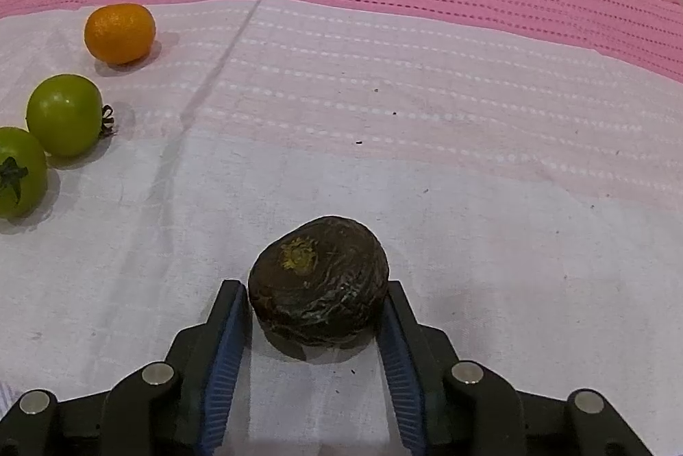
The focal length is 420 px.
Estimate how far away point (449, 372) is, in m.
0.076
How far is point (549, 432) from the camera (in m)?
0.062
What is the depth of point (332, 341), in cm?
10.3
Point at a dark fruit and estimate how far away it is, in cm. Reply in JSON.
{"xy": [318, 287], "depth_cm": 10.2}
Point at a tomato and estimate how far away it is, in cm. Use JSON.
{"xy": [5, 169], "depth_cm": 12.8}
